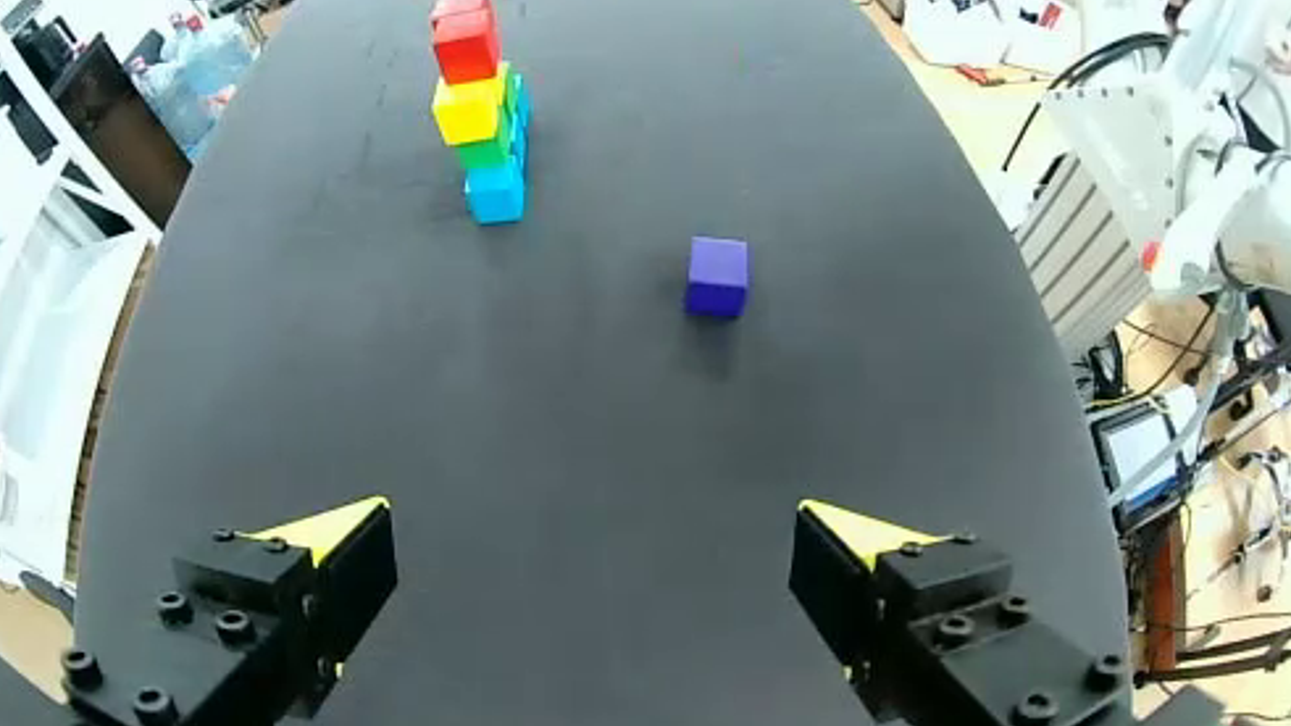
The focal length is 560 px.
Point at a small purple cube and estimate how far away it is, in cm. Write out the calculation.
Location: (719, 261)
Endpoints: (715, 313), (722, 240)
Apparent span = √((722 - 715)² + (313 - 240)²) = 73 px
True span ≈ 3.9 cm
Distance from the camera = focal length × true span / apparent span = 560 × 3.9 / 73 = 29.9 cm
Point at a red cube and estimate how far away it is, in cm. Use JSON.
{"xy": [464, 38], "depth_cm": 26.3}
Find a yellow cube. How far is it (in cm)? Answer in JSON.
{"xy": [469, 109], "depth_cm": 28.5}
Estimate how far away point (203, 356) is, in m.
0.320
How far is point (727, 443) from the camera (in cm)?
26.0
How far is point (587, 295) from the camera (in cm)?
31.3
